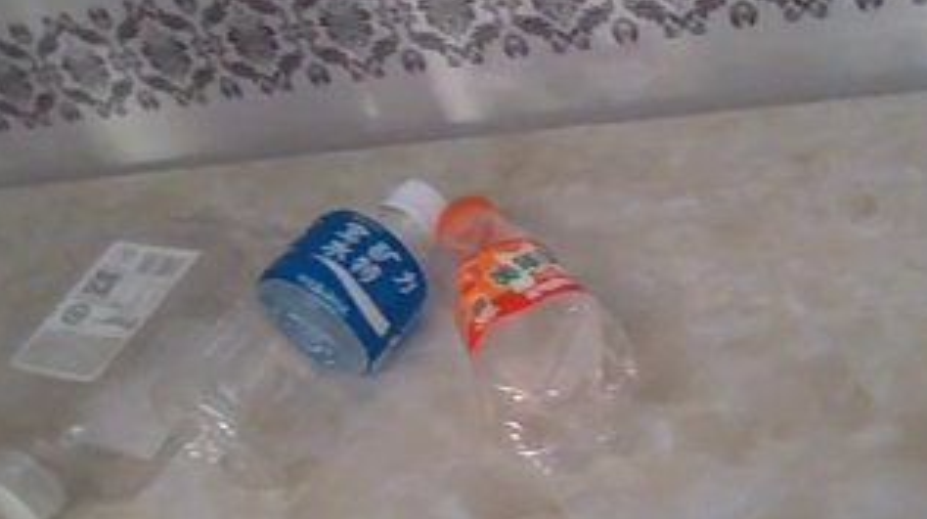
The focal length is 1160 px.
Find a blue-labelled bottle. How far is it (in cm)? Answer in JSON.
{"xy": [344, 288], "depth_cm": 48.6}
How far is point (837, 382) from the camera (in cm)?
44.2
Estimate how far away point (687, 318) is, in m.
0.49
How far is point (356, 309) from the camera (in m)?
0.49
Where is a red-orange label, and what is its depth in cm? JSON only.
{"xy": [514, 274], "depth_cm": 45.3}
